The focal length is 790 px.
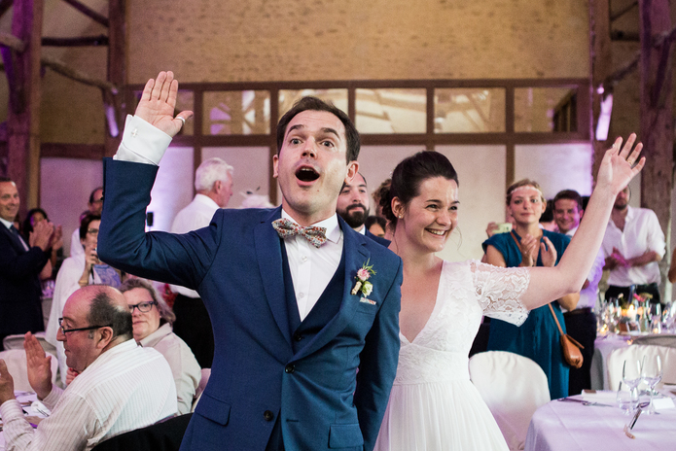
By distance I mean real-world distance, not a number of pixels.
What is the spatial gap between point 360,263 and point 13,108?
8221mm

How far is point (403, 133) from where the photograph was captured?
11.1 meters

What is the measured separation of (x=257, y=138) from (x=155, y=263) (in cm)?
983

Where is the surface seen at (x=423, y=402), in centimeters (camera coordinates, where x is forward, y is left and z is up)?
(214, -23, -48)

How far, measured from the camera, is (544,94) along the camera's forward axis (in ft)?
36.9

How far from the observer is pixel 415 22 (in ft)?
39.0

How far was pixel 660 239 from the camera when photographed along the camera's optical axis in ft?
20.6

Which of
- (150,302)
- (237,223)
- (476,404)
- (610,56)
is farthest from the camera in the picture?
(610,56)

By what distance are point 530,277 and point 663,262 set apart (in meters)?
7.49

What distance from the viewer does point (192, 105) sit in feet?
38.0

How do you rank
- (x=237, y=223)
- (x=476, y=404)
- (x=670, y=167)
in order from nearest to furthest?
(x=237, y=223), (x=476, y=404), (x=670, y=167)

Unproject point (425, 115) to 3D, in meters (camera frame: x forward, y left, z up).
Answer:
(11.26, -1.23, 1.56)

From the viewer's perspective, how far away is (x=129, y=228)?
1.42m

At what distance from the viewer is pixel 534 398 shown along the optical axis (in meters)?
3.24

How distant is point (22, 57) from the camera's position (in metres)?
8.79

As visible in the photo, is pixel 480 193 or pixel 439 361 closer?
pixel 439 361

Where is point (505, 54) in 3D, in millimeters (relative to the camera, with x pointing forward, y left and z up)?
(11754, -2454, 2501)

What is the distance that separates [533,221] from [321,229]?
8.28ft

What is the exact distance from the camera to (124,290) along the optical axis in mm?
3460

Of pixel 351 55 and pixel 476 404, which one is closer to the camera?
pixel 476 404

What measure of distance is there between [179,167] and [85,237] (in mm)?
6608

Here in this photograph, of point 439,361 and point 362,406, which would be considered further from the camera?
point 439,361

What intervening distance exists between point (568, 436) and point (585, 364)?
8.08 feet
